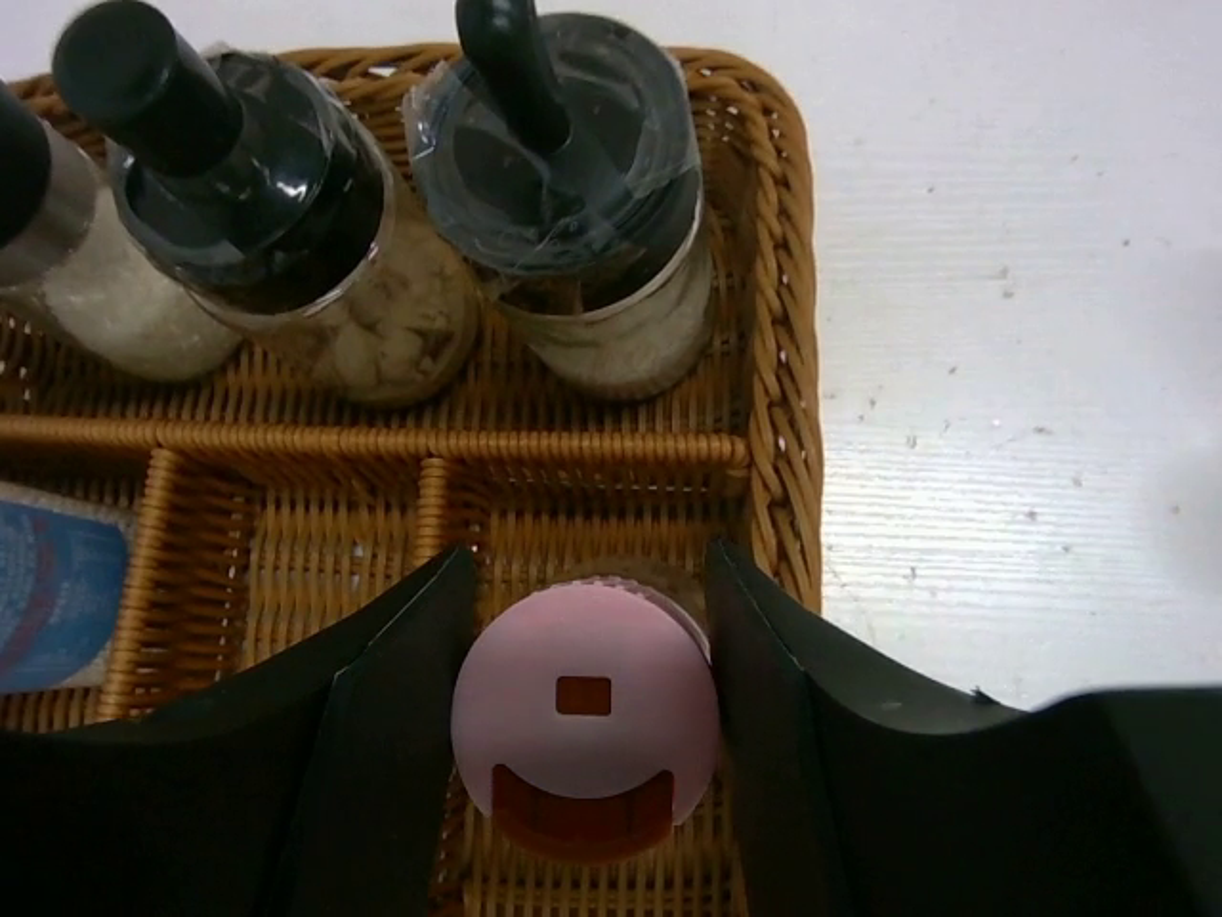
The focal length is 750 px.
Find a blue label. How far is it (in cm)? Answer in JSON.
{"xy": [62, 562], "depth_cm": 19.9}
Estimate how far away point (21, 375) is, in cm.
27.5
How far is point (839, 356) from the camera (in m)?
0.27
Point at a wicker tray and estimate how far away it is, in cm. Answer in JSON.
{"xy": [287, 501], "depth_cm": 26.5}
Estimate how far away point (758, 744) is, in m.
0.09
